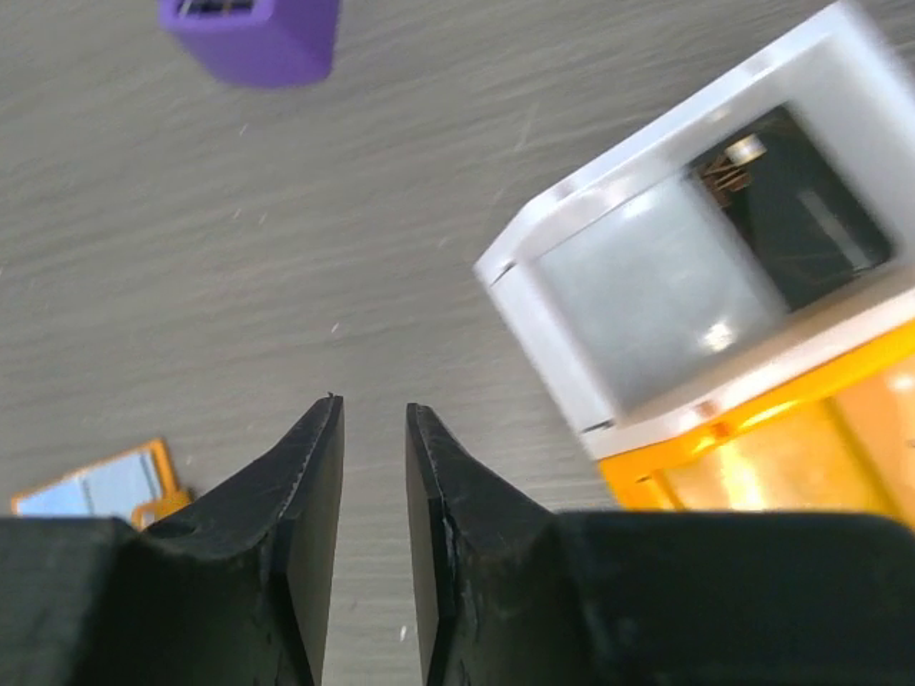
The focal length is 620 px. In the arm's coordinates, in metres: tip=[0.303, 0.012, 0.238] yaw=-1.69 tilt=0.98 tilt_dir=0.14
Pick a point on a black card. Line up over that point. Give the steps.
Black card: pixel (817, 242)
Going straight down, the gripper lands at: (513, 394)
Gap right in the picture ≈ 0.147 m
Gap up in the picture ≈ 0.074 m
Picture right, in the arm's axes = (cos(yaw), sin(yaw)) = (cos(-1.69), sin(-1.69)) = (-0.119, -0.993)
Picture up, in the arm's axes = (-sin(yaw), cos(yaw)) = (0.993, -0.119)
Move = gap right × picture right + gap up × picture up = 0.147 × (-0.119, -0.993) + 0.074 × (0.993, -0.119) = (0.056, -0.155) m
Goal = tip + move = (0.303, 0.012) + (0.056, -0.155) = (0.359, -0.143) m
Length of the move = √(0.056² + (-0.155)²) = 0.165 m
Lined up to begin with (within 0.02 m)? 0.165 ≥ 0.02, so no
